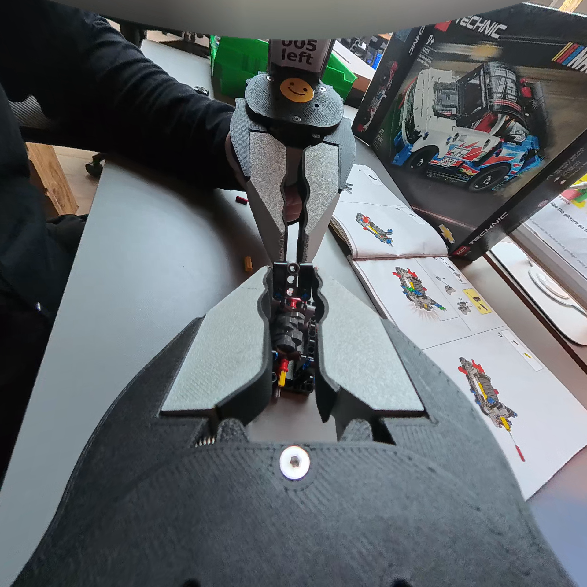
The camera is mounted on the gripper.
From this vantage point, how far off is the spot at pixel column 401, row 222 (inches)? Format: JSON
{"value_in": 15.9}
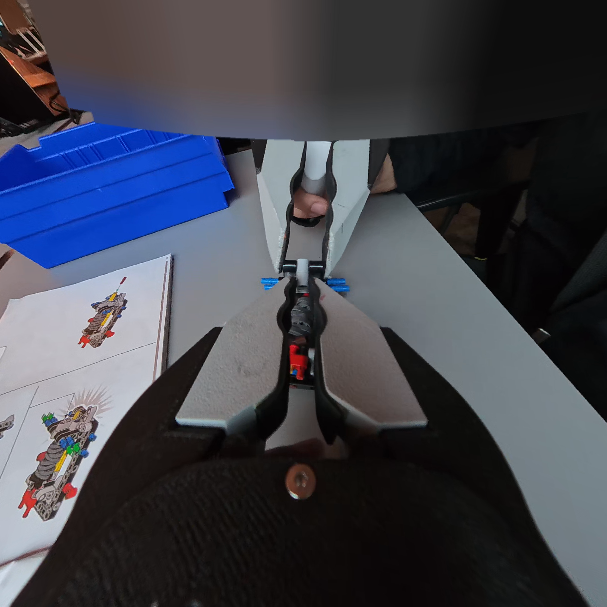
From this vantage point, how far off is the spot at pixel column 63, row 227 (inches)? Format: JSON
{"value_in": 12.5}
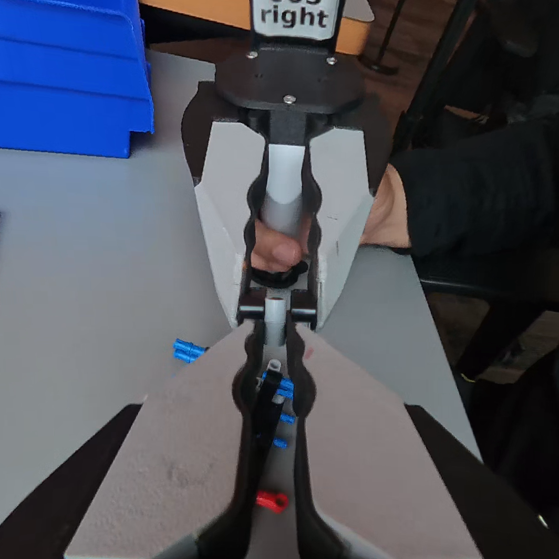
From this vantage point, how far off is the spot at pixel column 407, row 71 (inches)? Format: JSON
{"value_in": 108.2}
